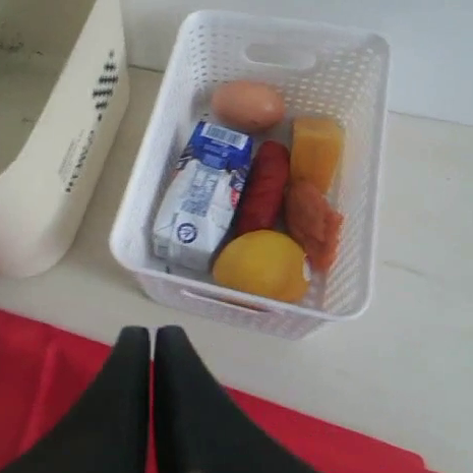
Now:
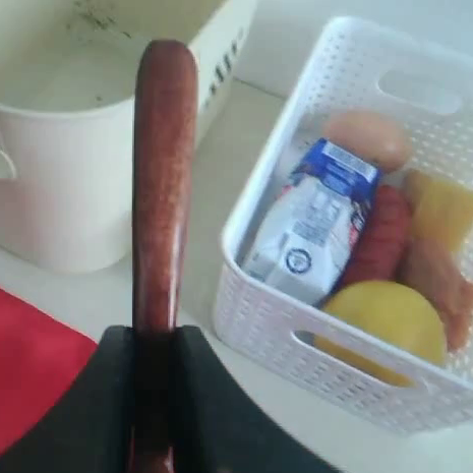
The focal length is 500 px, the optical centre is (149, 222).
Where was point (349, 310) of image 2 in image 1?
[227, 264]
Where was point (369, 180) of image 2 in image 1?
[242, 148]
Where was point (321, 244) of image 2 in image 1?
[204, 215]
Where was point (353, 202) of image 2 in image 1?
[230, 171]
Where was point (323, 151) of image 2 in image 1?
[202, 133]
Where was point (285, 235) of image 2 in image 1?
[175, 214]
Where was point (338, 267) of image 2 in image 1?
[222, 227]
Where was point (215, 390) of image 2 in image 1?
on the gripper
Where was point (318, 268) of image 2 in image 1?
[203, 234]
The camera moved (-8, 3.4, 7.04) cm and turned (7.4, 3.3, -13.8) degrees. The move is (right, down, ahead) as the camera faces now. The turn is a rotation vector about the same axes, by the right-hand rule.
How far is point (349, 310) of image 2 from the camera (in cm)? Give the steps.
In image 1: (227, 264)
Lens distortion: small
Corrected for the turn = (227, 264) rotated by (-7.4, -3.3, 13.8) degrees = (179, 343)
Parallax in x = 179 - 349 = -170 px
Pixels from centre = 179 - 149 = 30 px
Depth = (focal length × move right - pixels from centre × move ahead) / parallax = (500 × (-8) - 30 × 7.04) / (-170) = (-4000 - 211.2) / (-170) = -4211.2 / (-170) = 24.8 cm
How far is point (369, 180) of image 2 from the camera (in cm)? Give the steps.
In image 1: (242, 148)
Lens distortion: small
Corrected for the turn = (242, 148) rotated by (-7.4, -3.3, 13.8) degrees = (219, 233)
Parallax in x = 219 - 369 = -150 px
Pixels from centre = 219 - 149 = 70 px
Depth = (focal length × move right - pixels from centre × move ahead) / parallax = (500 × (-8) - 70 × 7.04) / (-150) = (-4000 - 492.8) / (-150) = -4492.8 / (-150) = 30.0 cm
